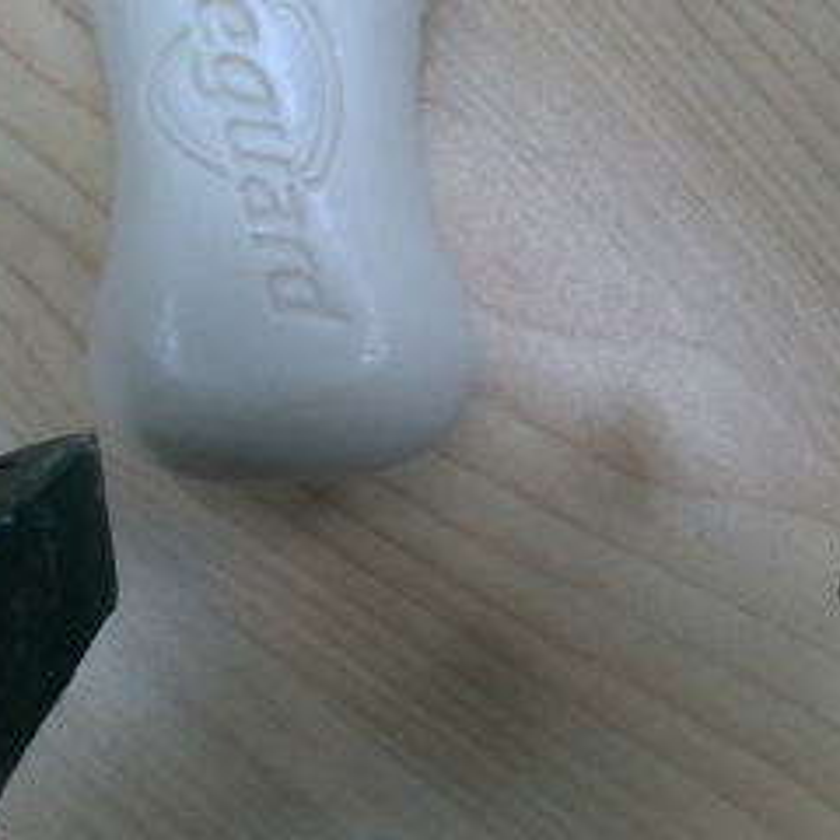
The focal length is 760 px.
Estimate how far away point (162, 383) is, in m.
0.092
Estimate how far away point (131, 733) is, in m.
0.125
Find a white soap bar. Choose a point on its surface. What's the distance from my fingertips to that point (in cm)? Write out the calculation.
Where the fingertips would meet: pixel (475, 463), depth ≈ 11.2 cm
White soap bar: pixel (278, 246), depth ≈ 8.8 cm
Forward = object depth - fingertip depth = 8.8 - 11.2 = -2.4 cm
Right of the fingertips ≈ -2.5 cm
Down from the fingertips ≈ -2.7 cm
Distance = √(forward² + right² + down²) = √((-2.4)² + (-2.5)² + (-2.7)²) = 4.4 cm
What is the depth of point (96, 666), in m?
0.123
